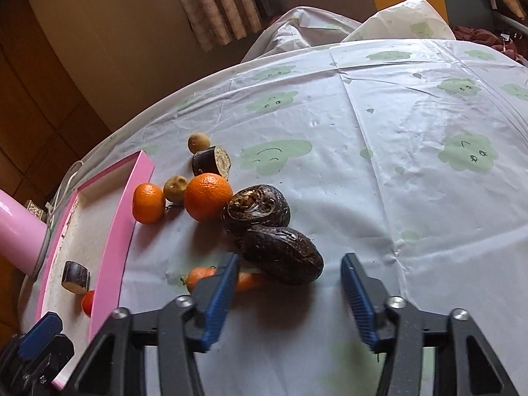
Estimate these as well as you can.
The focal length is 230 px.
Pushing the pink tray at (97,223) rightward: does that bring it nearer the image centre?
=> yes
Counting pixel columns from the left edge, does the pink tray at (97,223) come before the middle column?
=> yes
